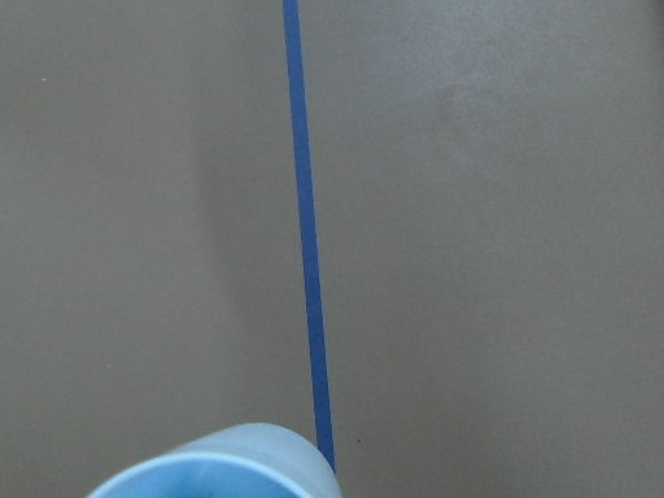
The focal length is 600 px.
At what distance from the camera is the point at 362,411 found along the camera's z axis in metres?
0.361

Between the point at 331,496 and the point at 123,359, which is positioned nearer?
the point at 331,496

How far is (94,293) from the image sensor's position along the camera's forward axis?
0.400 metres

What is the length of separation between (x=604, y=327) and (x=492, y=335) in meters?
0.061

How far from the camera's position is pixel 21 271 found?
16.22 inches

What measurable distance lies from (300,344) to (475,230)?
12.7 cm

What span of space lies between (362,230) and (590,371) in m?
0.152

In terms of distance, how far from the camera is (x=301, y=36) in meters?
0.391

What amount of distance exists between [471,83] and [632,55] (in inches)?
3.54

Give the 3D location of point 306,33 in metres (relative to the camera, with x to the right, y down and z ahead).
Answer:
(-0.017, -0.141, 0.391)

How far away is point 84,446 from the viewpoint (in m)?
0.391

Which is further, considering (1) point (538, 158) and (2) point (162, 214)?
(2) point (162, 214)

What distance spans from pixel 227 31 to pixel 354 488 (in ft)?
0.999

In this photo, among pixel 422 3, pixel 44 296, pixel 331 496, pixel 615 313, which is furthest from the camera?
pixel 44 296

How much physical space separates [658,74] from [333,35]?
191 millimetres

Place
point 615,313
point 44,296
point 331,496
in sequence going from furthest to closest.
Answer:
1. point 44,296
2. point 615,313
3. point 331,496

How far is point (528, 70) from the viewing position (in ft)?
1.189

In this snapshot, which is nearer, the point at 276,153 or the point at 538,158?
the point at 538,158

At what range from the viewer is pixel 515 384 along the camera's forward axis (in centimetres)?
34.7

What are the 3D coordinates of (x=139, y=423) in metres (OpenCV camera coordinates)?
(-0.126, 0.115, 0.386)

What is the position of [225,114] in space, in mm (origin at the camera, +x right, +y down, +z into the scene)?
(-71, -89, 396)

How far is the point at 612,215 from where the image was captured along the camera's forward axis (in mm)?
346

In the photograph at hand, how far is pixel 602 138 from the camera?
35.1cm
